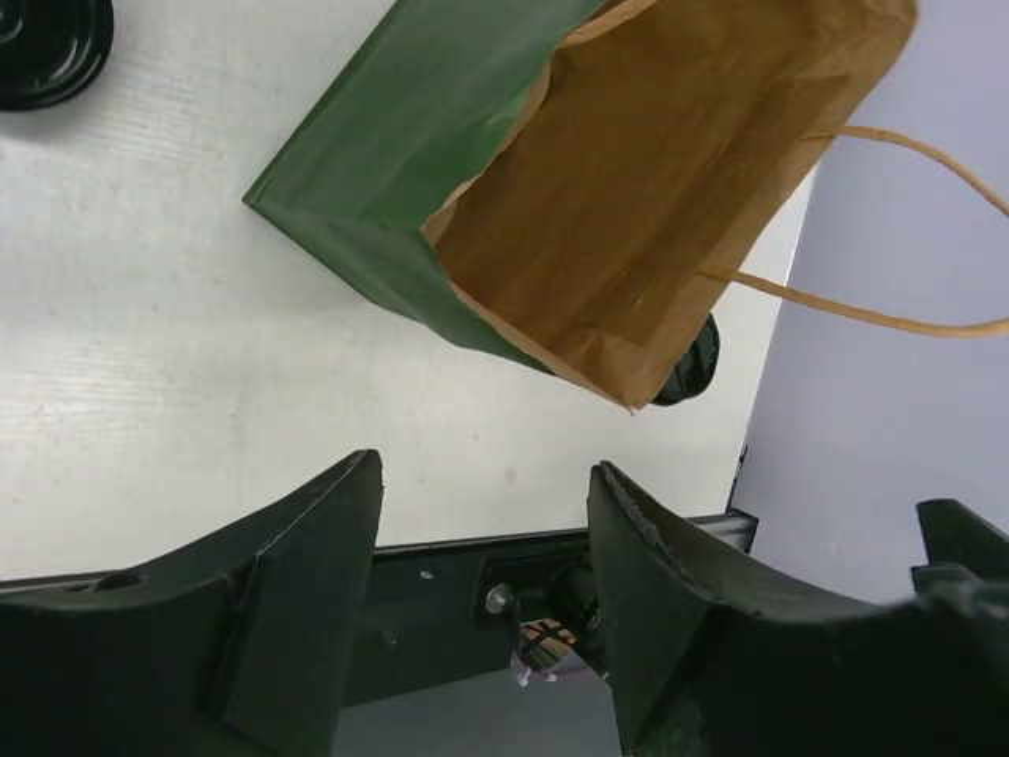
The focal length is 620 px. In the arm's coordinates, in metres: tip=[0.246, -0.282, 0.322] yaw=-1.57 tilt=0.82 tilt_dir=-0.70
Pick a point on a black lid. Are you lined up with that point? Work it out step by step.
Black lid: pixel (54, 40)
Spot straight below the gripper: (225, 297)
Offset right in the image: about -0.068 m
Offset up in the image: about 0.125 m
Image right, in the arm's axes = (cos(yaw), sin(yaw)) = (cos(-1.57), sin(-1.57)) = (0.001, -1.000)
Image up, in the arm's axes = (-sin(yaw), cos(yaw)) = (1.000, 0.001)
Move = offset right * image right + offset up * image up = -0.068 * (0.001, -1.000) + 0.125 * (1.000, 0.001) = (0.125, 0.068) m
Target = tip + move = (0.246, -0.282) + (0.125, 0.068) = (0.371, -0.214) m
Length of the move = sqrt(0.125^2 + 0.068^2) = 0.142 m
Lined up (within 0.02 m)? 0.142 >= 0.02, so no
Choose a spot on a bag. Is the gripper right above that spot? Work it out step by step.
Bag: pixel (576, 253)
Spot straight below the gripper: (225, 297)
Offset right in the image: about 0.133 m
Offset up in the image: about 0.034 m
Image right, in the arm's axes = (cos(yaw), sin(yaw)) = (cos(-1.57), sin(-1.57)) = (0.001, -1.000)
Image up, in the arm's axes = (-sin(yaw), cos(yaw)) = (1.000, 0.001)
Move = offset right * image right + offset up * image up = 0.133 * (0.001, -1.000) + 0.034 * (1.000, 0.001) = (0.034, -0.133) m
Target = tip + move = (0.246, -0.282) + (0.034, -0.133) = (0.280, -0.415) m
Length of the move = sqrt(0.034^2 + (-0.133)^2) = 0.137 m
Lined up (within 0.02 m)? 0.137 >= 0.02, so no
